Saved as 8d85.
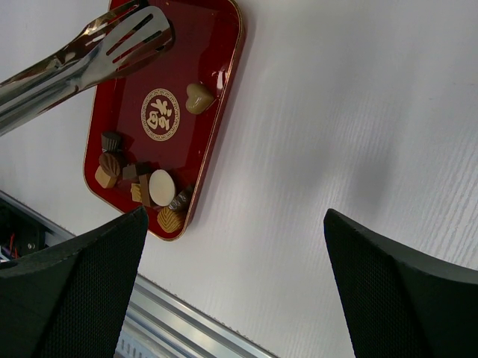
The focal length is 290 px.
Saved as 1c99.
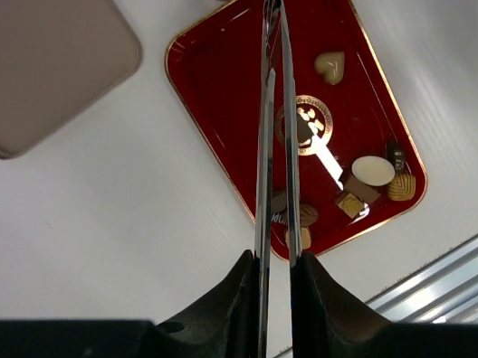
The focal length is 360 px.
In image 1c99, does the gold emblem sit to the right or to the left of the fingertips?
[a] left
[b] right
[b]

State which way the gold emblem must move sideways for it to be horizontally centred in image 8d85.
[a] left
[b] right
[b]

